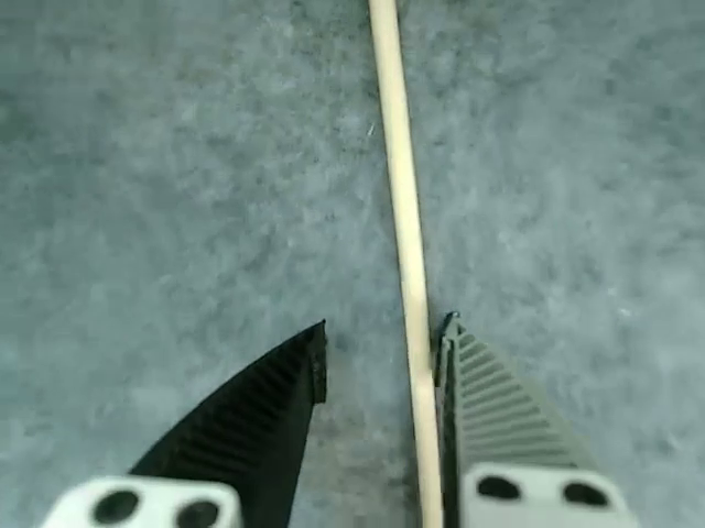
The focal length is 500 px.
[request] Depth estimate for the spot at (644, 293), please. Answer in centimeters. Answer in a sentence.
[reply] The range from the camera to the spot at (644, 293) is 11.5 cm.
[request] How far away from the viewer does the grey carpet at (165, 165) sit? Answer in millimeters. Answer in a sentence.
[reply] From the lens, the grey carpet at (165, 165) is about 119 mm away.
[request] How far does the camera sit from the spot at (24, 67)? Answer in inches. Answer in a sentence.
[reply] The camera sees the spot at (24, 67) at a depth of 4.6 in.
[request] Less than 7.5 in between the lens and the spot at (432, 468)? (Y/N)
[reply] Y
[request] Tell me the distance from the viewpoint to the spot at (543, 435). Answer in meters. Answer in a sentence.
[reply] The camera is separated from the spot at (543, 435) by 0.084 m.
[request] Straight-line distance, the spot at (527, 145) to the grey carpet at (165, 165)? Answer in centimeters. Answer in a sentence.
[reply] The distance from the spot at (527, 145) to the grey carpet at (165, 165) is 8.3 cm.
